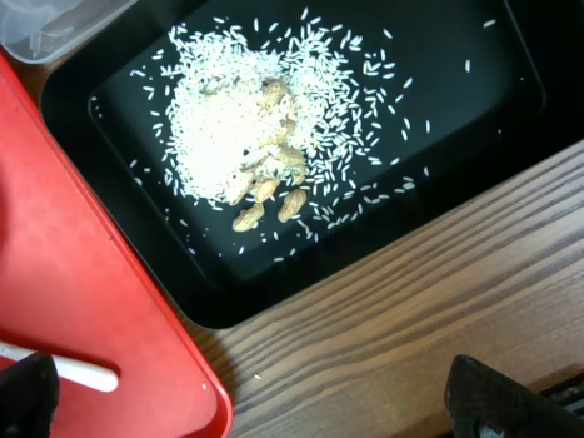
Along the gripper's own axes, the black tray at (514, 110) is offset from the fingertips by 6.3 in to the right, 1.3 in up and 7.2 in forward.
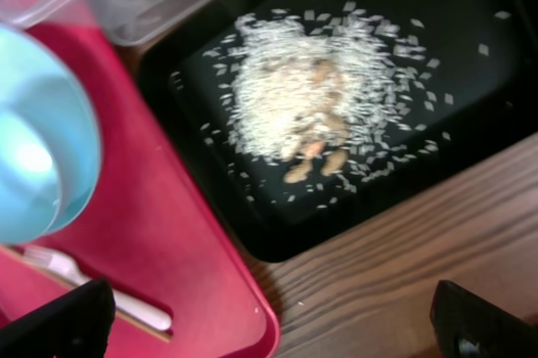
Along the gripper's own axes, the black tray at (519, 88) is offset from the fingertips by 7.2 in to the right, 1.1 in up and 7.0 in forward.
